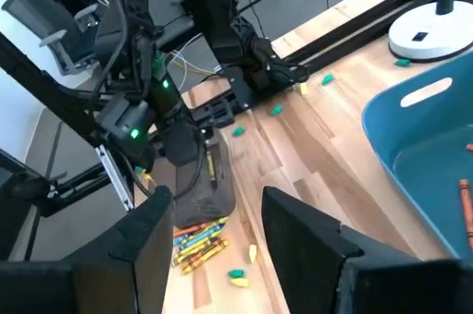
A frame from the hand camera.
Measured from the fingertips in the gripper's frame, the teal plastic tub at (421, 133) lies 30.7 centimeters right, 7.0 centimeters down and 29.9 centimeters forward.
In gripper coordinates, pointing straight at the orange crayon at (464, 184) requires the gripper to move down.
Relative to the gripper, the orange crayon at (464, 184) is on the right.
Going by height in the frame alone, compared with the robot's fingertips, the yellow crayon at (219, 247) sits lower.
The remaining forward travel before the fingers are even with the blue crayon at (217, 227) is 33.5 centimeters.
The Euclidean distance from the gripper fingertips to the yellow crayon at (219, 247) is 40.4 centimeters.
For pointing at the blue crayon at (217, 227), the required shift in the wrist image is down.
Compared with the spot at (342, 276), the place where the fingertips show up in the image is higher.
